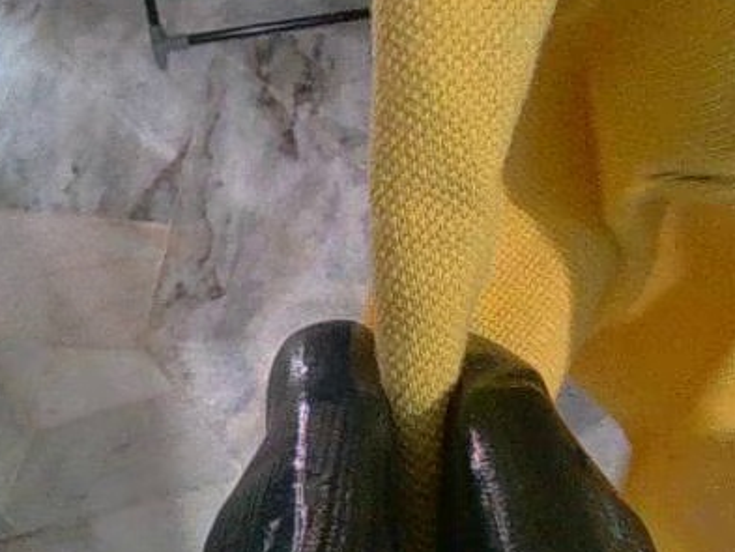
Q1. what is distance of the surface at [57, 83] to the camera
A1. 104.6 cm

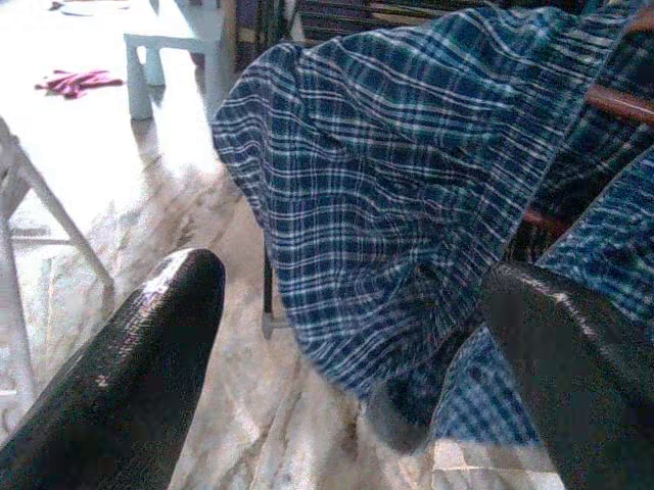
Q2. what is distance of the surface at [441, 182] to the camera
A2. 23.7 cm

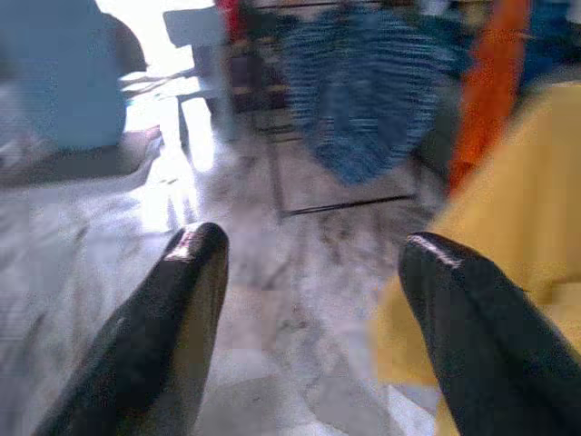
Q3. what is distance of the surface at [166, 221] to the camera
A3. 123.3 cm

